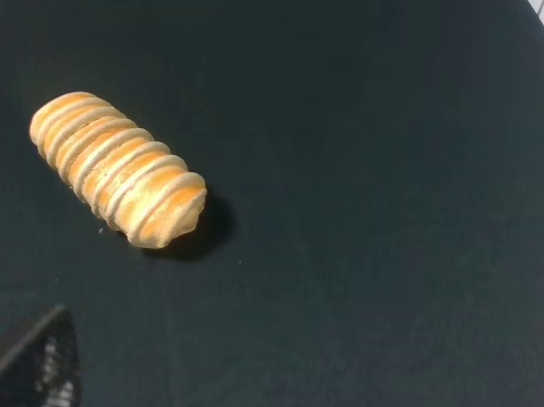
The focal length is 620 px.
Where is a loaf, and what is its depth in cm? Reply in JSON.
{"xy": [141, 188], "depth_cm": 39.3}
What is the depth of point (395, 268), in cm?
41.9
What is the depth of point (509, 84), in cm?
54.3
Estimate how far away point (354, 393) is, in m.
0.364
